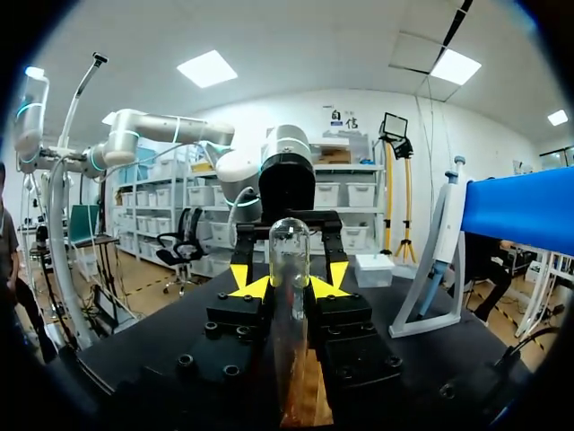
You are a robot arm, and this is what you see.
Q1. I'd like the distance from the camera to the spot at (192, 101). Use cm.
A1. 242.3 centimetres

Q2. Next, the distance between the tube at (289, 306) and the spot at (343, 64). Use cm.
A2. 245.0 centimetres

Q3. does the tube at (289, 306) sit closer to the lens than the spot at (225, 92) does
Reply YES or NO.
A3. YES

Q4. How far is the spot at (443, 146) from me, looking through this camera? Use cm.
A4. 192.5 centimetres

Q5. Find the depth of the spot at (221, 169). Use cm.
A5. 36.1 centimetres

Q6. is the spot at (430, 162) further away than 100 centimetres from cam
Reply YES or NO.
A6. YES

